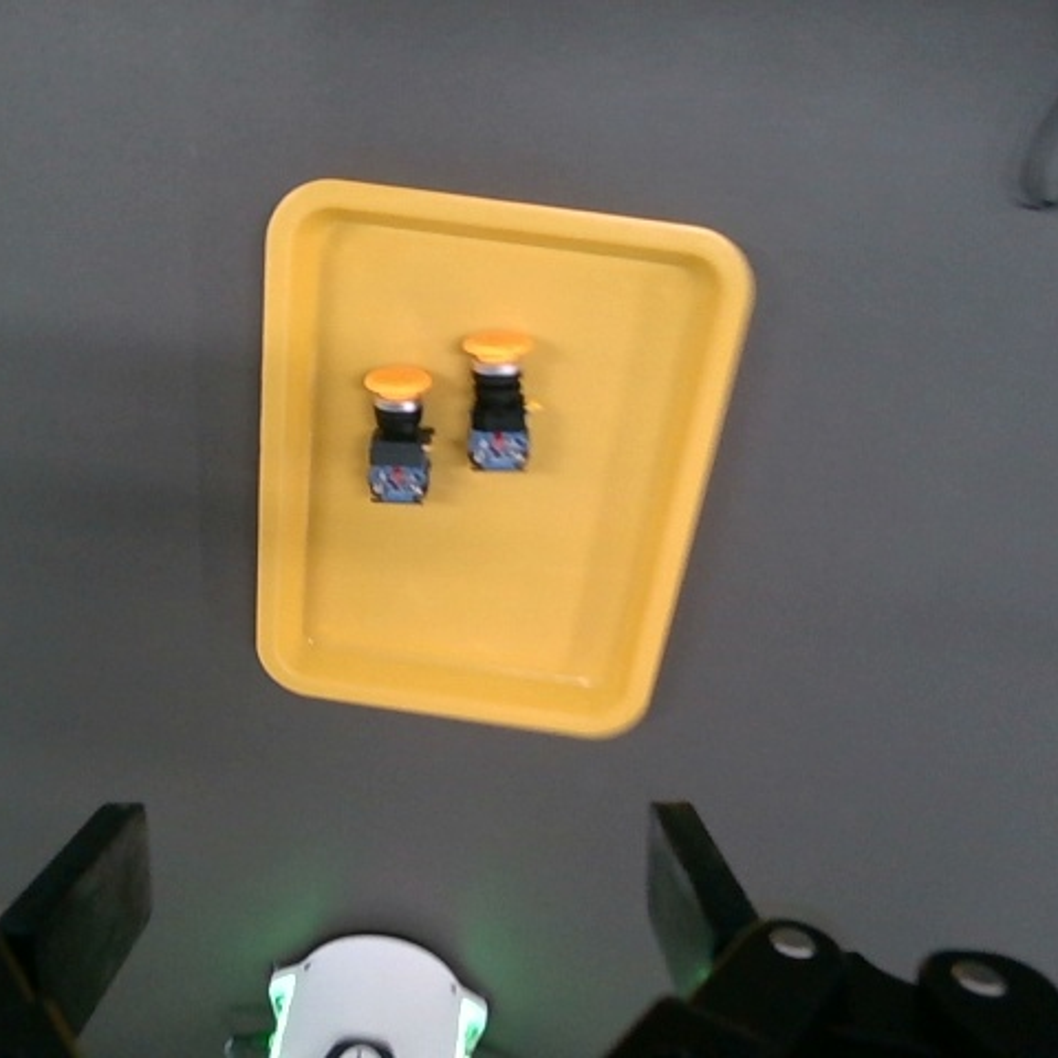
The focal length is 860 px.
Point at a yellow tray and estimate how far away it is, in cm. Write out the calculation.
Position in the image: (508, 600)
Endpoints: (447, 714), (518, 204)
Apparent size = √((518 − 447)² + (714 − 204)²) = 515 px
True size ≈ 33.5 cm
Depth = focal length × true size / apparent size = 860 × 33.5 / 515 = 55.9 cm
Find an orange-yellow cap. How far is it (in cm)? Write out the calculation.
Position in the image: (395, 384)
Endpoints: (364, 383), (430, 383)
Apparent size = 430 − 364 = 66 px
True size ≈ 3.9 cm
Depth = focal length × true size / apparent size = 860 × 3.9 / 66 = 50.8 cm
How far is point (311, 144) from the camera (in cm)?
47.5
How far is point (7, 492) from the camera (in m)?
0.580
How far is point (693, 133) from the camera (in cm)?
45.7
